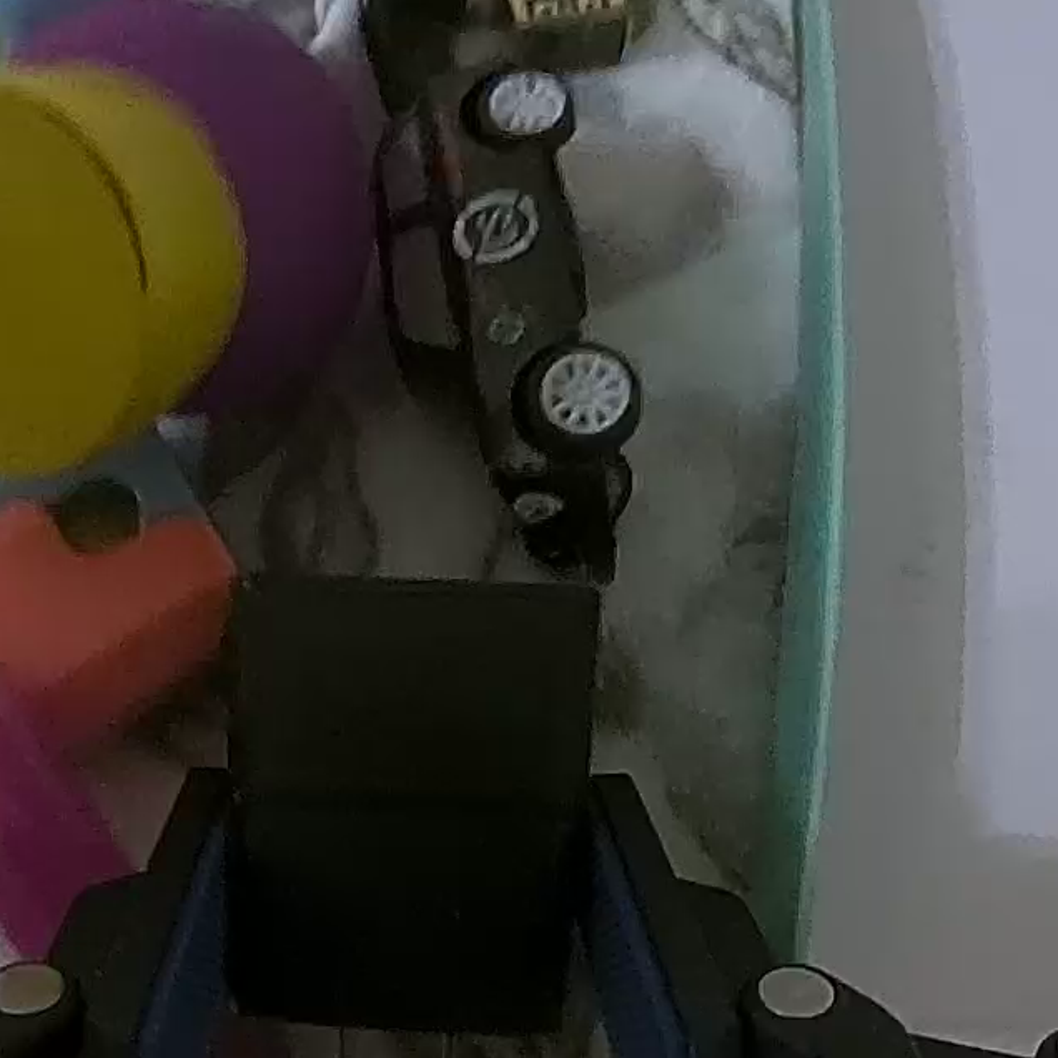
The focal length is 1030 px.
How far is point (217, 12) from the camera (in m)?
0.117
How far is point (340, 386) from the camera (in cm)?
14.9
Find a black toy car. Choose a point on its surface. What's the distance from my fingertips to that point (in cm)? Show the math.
Where the fingertips would meet: at (406, 812), depth ~ 12.9 cm
Black toy car: at (484, 321), depth ~ 11.9 cm
Ahead = object depth - fingertip depth = 11.9 - 12.9 = -1.0 cm
Right of the fingertips ~ 0.9 cm
Down from the fingertips ~ -6.1 cm
Straight-line distance = sqrt(ahead**2 + right**2 + down**2) = sqrt((-1.0)**2 + 0.9**2 + (-6.1)**2) = 6.2 cm
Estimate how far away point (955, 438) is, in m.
0.138
